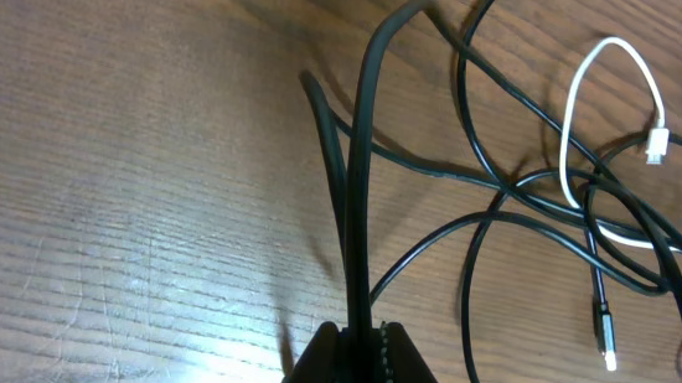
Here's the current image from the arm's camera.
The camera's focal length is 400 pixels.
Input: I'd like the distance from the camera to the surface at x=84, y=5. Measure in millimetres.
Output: 183
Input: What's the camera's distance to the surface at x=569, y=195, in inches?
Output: 9.7
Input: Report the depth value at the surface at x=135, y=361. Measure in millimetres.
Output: 204
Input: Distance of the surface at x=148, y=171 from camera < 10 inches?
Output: Yes.
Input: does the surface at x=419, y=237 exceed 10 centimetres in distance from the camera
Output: Yes.
